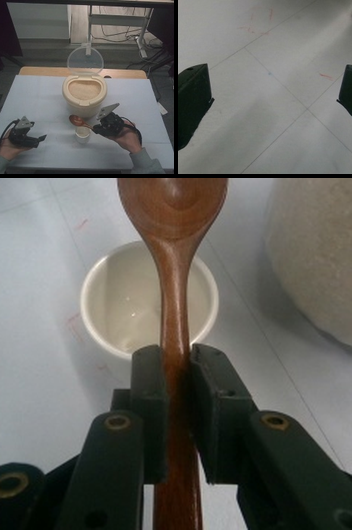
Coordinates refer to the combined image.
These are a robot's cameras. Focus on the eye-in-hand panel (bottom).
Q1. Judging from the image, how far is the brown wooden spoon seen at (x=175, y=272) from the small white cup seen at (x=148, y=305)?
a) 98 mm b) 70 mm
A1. a) 98 mm

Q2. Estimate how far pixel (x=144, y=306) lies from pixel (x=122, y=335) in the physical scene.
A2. 23 mm

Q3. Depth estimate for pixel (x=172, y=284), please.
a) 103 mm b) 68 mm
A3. a) 103 mm

